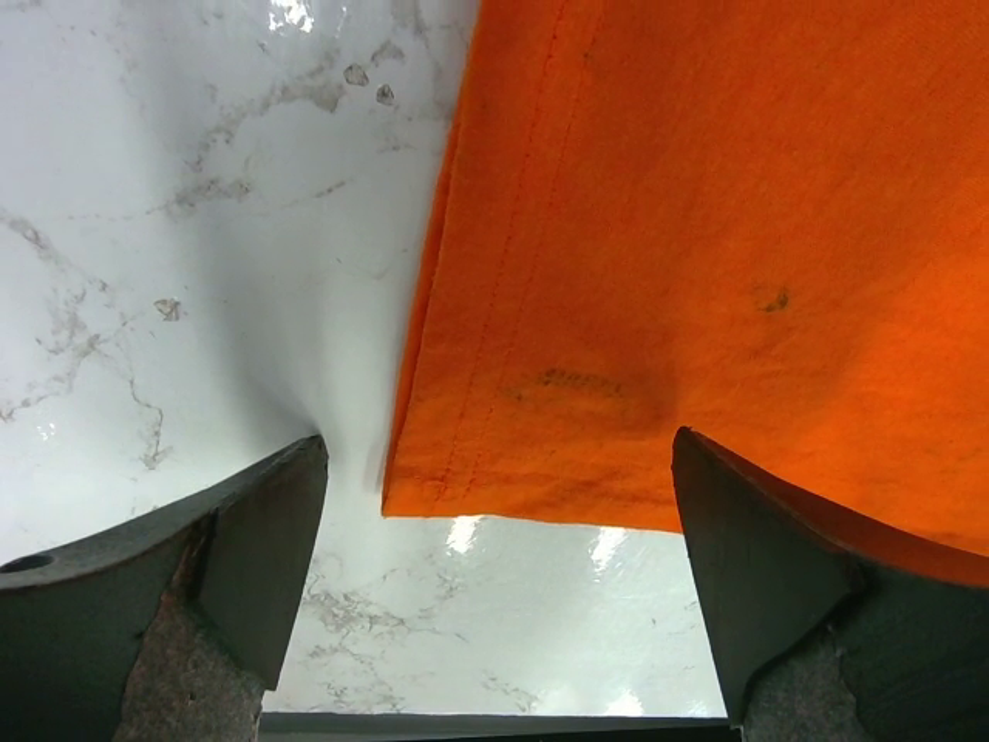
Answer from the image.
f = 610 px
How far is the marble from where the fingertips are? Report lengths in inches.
3.4
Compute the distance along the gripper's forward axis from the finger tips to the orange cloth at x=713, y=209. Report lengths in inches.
0.8
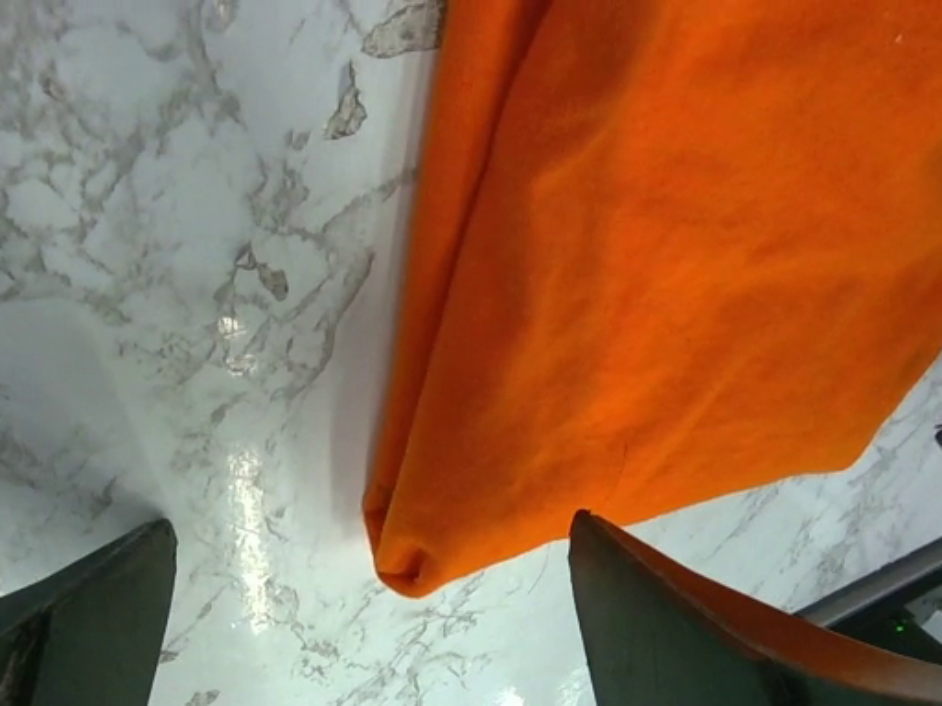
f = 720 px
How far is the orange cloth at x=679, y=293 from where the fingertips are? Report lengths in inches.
3.3
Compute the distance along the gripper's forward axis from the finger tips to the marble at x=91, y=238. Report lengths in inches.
0.5
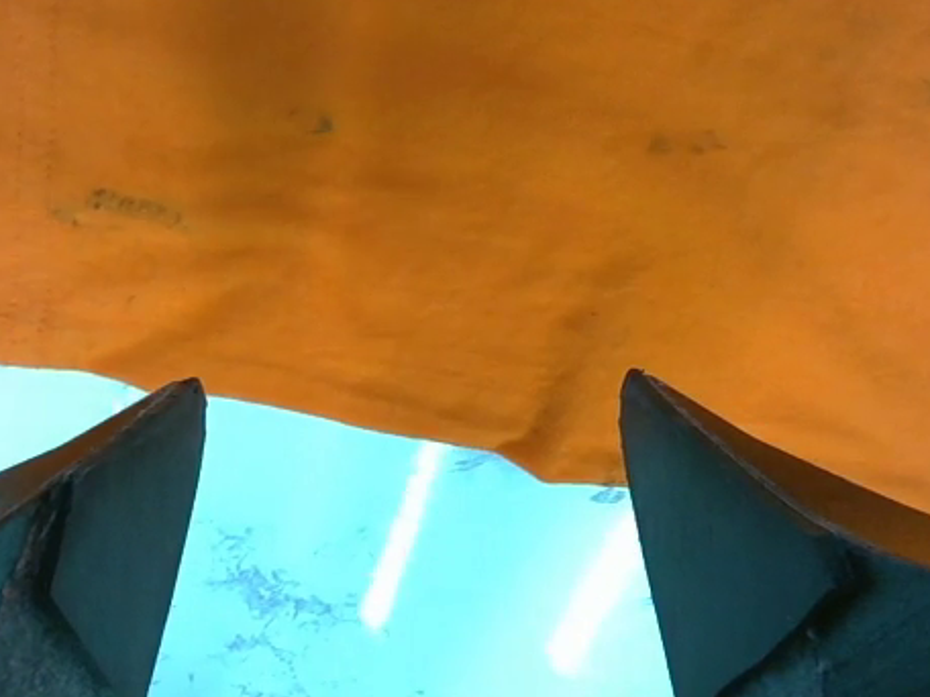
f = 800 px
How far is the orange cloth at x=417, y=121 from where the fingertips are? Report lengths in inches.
2.6
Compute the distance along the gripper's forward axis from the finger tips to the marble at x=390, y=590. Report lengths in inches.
0.5
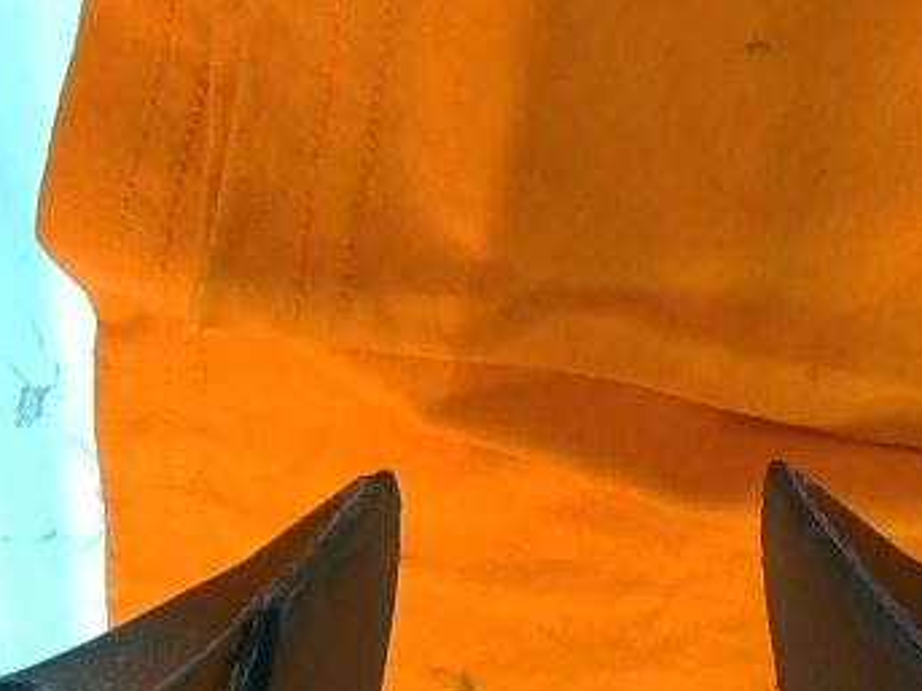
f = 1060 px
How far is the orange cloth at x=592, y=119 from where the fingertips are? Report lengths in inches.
2.2
